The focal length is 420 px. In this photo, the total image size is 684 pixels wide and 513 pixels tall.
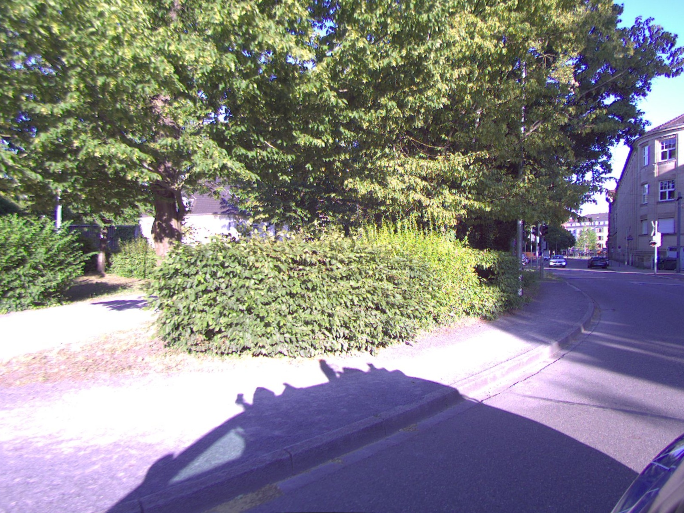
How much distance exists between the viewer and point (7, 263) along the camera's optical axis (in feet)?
29.2

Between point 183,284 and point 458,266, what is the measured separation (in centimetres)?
506

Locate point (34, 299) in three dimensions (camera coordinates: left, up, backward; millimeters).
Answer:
(6829, -912, -9152)

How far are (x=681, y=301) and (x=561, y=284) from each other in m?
6.15

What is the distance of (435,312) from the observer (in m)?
7.62

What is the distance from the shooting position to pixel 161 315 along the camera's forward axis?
510 centimetres

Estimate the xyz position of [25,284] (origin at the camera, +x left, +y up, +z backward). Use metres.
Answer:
(7.12, -0.62, -9.25)

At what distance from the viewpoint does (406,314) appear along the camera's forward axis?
6.44 m

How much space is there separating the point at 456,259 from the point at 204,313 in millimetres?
4515

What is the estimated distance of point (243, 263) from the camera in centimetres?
501

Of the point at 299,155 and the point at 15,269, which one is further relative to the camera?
the point at 15,269

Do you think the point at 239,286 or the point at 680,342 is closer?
the point at 239,286

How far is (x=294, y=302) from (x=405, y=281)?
2049 mm

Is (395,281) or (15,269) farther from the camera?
(15,269)

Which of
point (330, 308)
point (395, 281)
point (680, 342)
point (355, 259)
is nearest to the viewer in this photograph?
point (330, 308)

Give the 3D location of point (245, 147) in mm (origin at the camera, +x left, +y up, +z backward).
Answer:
(1037, 1126, -4517)

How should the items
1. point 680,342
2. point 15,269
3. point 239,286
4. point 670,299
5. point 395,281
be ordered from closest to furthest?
point 239,286, point 395,281, point 680,342, point 15,269, point 670,299

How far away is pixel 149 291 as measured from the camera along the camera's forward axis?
16.1 ft

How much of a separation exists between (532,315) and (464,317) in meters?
2.23

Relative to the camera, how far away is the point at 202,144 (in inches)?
157

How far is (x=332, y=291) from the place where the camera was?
5.42 metres

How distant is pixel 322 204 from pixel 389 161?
29.9 feet

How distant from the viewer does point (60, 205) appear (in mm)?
5358
